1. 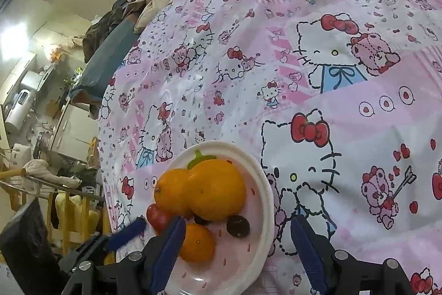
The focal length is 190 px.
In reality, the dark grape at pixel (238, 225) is 0.9 inches wide.
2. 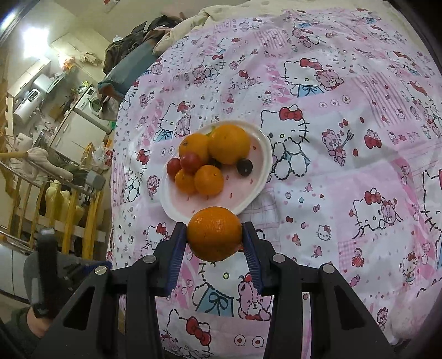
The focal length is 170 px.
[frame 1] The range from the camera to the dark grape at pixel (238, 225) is 7.0 inches.
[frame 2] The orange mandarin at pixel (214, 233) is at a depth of 4.3 inches.
